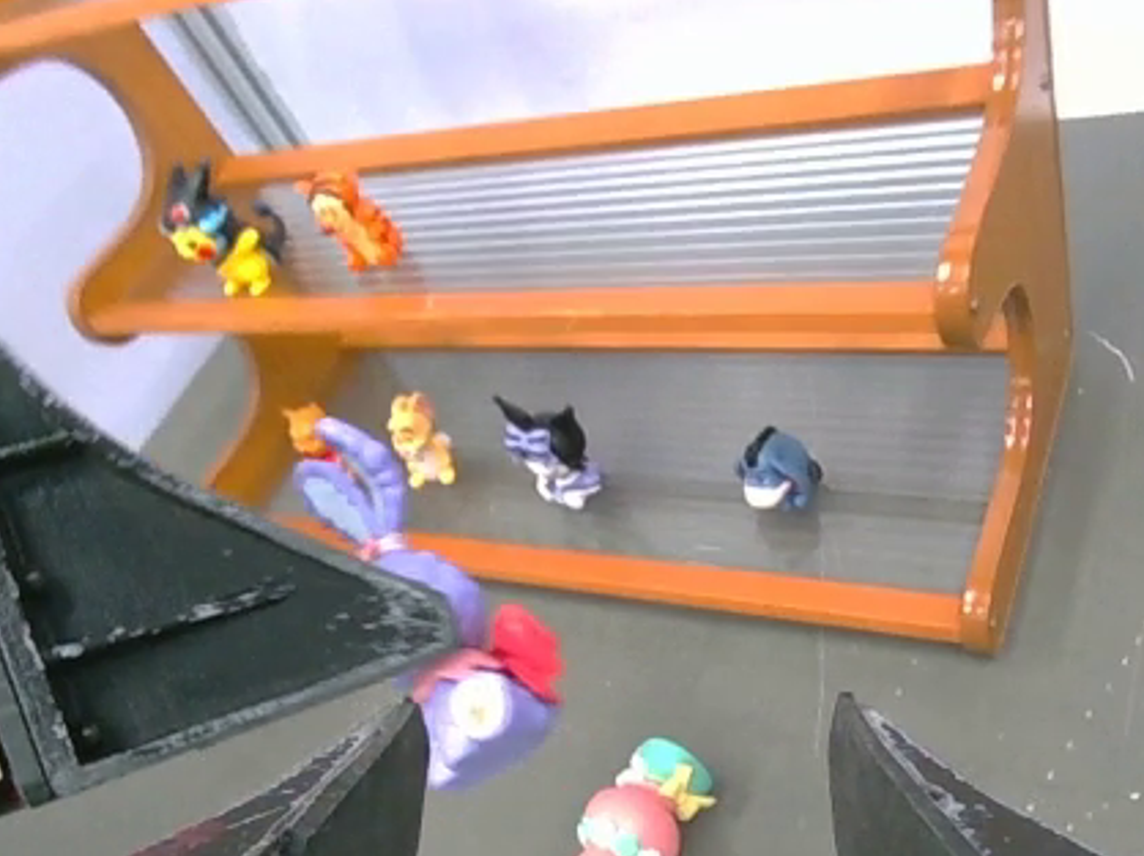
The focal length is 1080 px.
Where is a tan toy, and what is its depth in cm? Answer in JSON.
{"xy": [425, 449], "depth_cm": 60.3}
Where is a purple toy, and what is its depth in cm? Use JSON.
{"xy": [485, 701], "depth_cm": 22.5}
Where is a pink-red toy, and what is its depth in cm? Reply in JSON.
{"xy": [628, 832], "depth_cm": 41.9}
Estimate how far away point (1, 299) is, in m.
0.74
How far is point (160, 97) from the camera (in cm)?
60.2
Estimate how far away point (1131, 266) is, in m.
0.56
